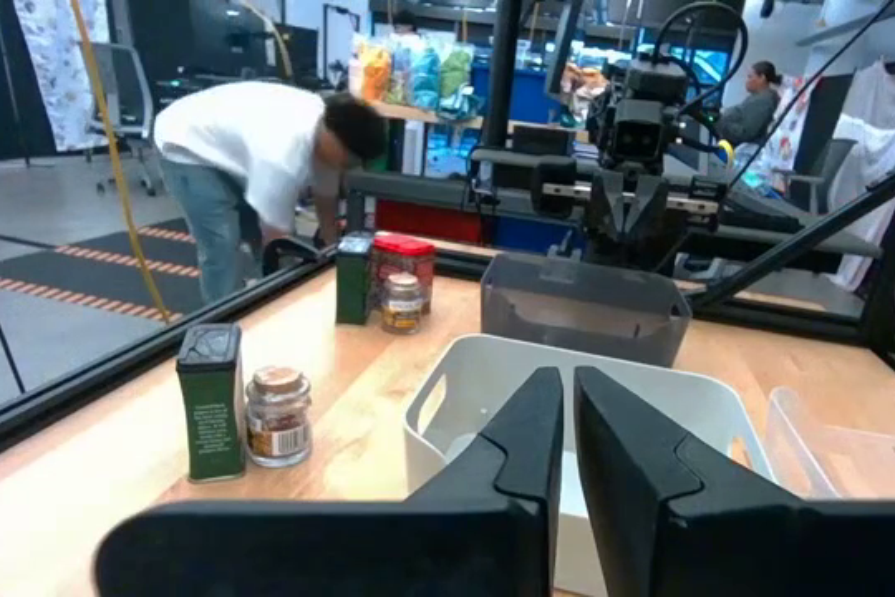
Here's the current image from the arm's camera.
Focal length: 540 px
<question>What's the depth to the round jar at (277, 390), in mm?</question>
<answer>I'd estimate 336 mm.</answer>
